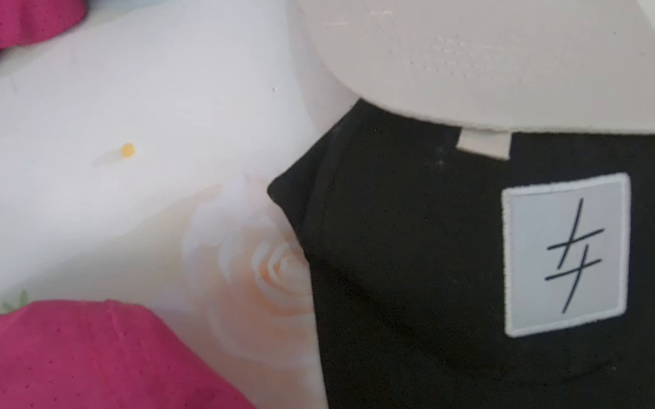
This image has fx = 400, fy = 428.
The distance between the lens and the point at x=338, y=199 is 138 millimetres.
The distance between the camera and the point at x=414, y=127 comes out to 135 millimetres.
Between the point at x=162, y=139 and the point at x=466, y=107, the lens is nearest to the point at x=466, y=107.
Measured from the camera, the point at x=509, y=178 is 132 millimetres away.
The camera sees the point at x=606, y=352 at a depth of 144 millimetres.
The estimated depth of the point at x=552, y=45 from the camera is 158 millimetres.
